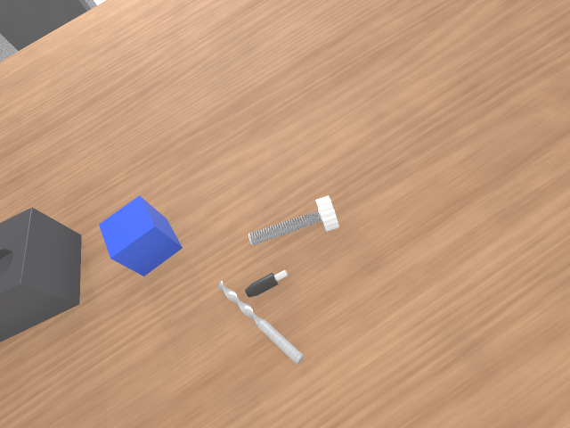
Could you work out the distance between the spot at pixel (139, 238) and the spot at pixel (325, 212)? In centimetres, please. 16.1
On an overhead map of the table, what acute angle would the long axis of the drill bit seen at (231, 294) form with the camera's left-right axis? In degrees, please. 42
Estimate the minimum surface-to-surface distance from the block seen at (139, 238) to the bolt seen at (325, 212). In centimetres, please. 7.6
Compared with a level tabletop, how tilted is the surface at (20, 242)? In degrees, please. 0
